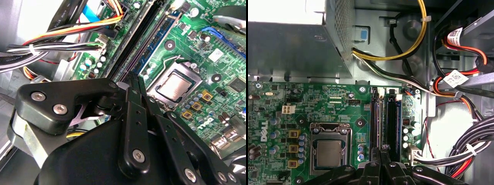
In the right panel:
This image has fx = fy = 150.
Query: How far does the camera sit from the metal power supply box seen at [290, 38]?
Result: Approximately 7.3 cm
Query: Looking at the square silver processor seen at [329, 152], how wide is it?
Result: Approximately 3.1 cm
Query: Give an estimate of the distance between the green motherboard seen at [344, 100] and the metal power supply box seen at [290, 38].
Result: Approximately 13.0 cm
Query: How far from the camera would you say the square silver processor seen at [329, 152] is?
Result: Approximately 18.9 cm
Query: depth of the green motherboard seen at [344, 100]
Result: Approximately 19.8 cm
